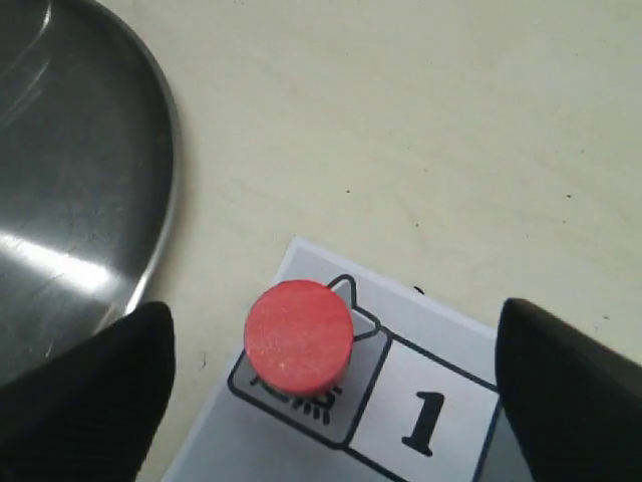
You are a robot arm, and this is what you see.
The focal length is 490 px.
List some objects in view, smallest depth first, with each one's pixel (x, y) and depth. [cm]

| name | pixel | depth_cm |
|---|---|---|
| red round disc | [299, 334] | 15.2 |
| white printed paper sheet | [416, 400] | 19.5 |
| metal bowl | [89, 144] | 23.9 |

